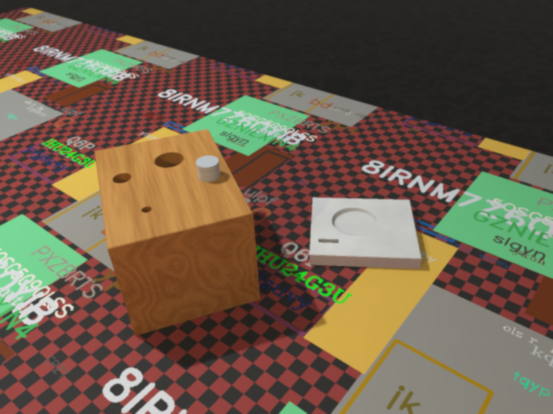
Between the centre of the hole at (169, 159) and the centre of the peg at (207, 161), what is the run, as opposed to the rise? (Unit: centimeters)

Approx. 3.8 cm

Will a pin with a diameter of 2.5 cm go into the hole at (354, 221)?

Yep

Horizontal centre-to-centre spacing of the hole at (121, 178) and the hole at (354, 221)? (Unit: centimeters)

Approx. 16.7 cm

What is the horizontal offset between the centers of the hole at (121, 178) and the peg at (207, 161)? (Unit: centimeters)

Approx. 5.9 cm

